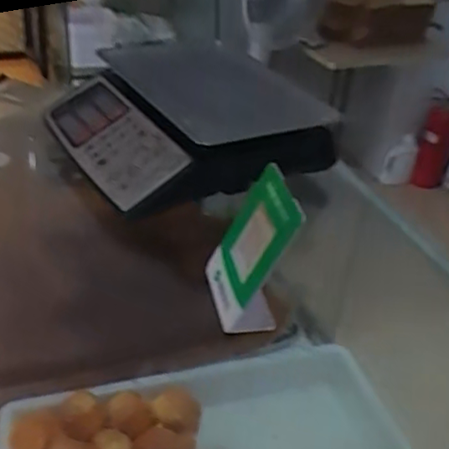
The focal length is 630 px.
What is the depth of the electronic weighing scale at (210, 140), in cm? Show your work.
Opposite edges: (80, 167), (334, 108)
Physical span ≈ 39.5 cm
Span in the image = √((334 - 80)² + (167 - 108)²) = 261 px
Depth = focal length · physical span / span in the image = 630 · 39.5 / 261 = 95.3 cm
